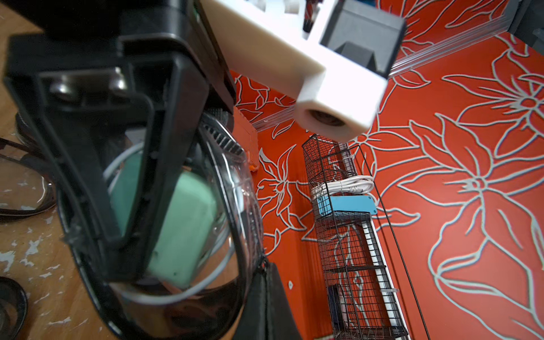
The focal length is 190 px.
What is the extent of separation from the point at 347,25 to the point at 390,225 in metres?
0.547

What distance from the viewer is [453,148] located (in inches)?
20.78

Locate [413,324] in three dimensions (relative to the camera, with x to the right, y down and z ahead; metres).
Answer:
(0.331, 0.331, 0.425)

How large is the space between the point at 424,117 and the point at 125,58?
778mm

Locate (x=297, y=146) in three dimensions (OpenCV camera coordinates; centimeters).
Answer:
(13.1, -7.5, 80.5)

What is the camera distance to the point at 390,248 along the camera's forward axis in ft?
1.652

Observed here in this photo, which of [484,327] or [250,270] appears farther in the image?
[484,327]

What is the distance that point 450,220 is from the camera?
467 millimetres

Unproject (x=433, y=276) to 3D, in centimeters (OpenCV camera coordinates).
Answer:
(38.9, 23.9, 44.1)

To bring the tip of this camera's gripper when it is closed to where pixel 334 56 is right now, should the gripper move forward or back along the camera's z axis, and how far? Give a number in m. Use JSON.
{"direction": "back", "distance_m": 0.025}

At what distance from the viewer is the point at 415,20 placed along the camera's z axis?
0.598m

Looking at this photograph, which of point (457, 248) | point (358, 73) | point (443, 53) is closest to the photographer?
point (358, 73)

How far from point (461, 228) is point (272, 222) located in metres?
0.511

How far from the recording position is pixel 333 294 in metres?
0.426

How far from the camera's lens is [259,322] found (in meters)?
0.062

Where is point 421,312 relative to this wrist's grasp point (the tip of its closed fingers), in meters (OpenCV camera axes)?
(0.349, 0.256, 0.332)

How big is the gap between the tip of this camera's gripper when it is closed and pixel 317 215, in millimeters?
424

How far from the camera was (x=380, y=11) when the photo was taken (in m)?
0.073

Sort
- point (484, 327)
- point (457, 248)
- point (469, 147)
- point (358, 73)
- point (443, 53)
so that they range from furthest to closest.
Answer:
point (443, 53)
point (469, 147)
point (457, 248)
point (484, 327)
point (358, 73)

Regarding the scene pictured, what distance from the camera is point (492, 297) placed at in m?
0.387

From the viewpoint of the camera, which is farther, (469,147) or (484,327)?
(469,147)

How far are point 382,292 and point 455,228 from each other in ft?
0.747

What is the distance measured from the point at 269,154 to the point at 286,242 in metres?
0.363

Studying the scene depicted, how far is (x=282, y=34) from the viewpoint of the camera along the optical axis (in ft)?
0.232

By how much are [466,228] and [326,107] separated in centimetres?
60.5

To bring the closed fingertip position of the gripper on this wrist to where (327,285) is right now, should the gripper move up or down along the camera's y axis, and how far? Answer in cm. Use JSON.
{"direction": "down", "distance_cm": 20.1}

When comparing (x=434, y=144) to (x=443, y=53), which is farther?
(x=443, y=53)
